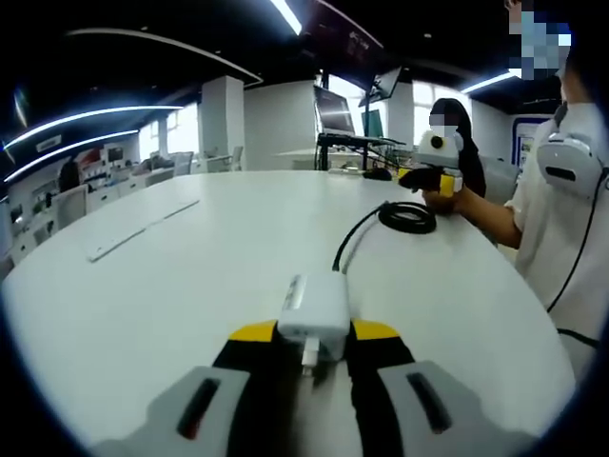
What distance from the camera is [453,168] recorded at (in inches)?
10.81

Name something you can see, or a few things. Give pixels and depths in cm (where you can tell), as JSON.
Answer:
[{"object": "flat white strip", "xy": [144, 228], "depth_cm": 28.0}, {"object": "white shirt", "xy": [561, 219]}, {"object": "coil", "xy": [408, 216]}, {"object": "white table", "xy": [171, 294], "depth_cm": 14.5}, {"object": "white charger adapter", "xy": [314, 307], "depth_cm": 9.7}]

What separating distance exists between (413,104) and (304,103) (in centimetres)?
264.5

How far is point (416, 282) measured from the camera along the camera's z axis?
16.2cm

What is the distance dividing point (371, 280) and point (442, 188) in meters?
0.149

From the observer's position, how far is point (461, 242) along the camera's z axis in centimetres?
22.4

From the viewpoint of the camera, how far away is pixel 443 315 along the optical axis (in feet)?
0.395

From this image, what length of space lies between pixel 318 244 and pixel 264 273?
78 millimetres

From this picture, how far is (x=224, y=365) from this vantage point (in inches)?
2.44

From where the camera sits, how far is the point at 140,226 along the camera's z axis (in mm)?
291

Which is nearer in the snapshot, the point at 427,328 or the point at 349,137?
the point at 427,328

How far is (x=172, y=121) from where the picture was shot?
176.87 inches

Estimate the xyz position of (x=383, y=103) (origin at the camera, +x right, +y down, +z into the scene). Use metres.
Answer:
(1.780, -2.977, 3.905)

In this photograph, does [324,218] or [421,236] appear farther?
[324,218]

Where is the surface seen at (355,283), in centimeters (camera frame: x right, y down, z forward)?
(4.0, 4.8, 16.8)

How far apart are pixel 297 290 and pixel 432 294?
0.121 metres

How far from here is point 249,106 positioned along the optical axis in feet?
14.217
